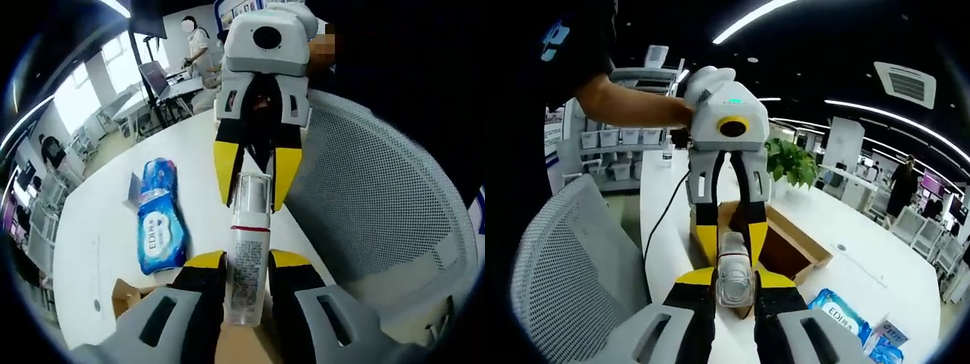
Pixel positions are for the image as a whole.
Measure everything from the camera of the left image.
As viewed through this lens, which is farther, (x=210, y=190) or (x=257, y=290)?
(x=210, y=190)

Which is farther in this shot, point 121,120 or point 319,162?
point 121,120

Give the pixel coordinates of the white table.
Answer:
(114, 250)

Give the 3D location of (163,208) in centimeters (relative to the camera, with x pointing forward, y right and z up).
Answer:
(32.4, -19.1, -6.6)

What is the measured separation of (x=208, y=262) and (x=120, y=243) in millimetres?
410

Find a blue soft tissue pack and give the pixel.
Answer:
(161, 221)

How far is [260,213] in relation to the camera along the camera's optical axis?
10.8 cm

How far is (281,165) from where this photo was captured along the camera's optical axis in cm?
11.3

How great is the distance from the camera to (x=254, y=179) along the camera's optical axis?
11.5 centimetres

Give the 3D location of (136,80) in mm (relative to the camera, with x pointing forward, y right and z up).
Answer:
(2942, -3107, 2760)

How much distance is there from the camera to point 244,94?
12.7 cm

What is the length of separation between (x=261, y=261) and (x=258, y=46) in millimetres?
165

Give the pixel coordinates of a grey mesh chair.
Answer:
(379, 205)

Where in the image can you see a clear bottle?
(247, 265)

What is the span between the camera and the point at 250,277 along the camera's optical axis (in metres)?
0.090

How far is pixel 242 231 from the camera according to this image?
102 millimetres

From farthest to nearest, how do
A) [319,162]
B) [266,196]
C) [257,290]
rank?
[319,162], [266,196], [257,290]

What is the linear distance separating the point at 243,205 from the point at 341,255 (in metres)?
0.260

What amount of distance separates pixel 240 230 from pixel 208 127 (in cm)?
54.9

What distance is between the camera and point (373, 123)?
16.8 cm

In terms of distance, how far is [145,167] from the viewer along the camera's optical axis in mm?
378
